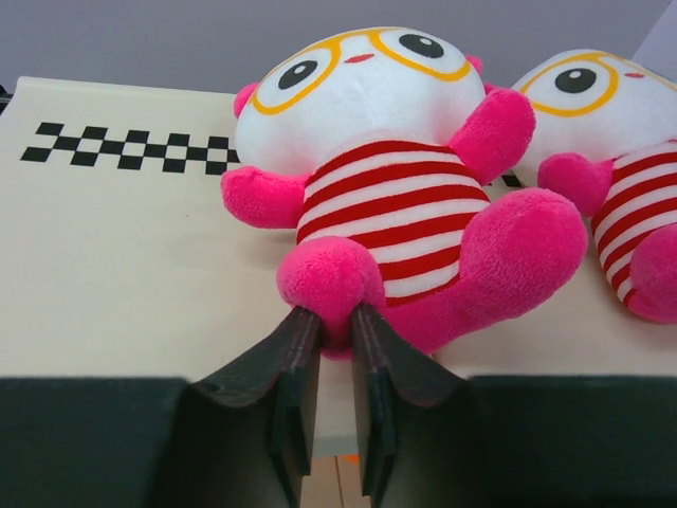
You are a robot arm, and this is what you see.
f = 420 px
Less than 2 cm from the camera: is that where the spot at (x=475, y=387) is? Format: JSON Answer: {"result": false}
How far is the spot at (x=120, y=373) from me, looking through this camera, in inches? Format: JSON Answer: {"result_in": 6.4}
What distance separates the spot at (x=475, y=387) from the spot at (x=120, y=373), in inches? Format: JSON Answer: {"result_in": 6.5}
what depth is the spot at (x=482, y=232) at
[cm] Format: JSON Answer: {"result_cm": 14.6}
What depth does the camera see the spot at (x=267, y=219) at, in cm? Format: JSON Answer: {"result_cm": 18.5}
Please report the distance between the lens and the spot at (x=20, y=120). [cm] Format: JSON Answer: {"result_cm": 24.7}
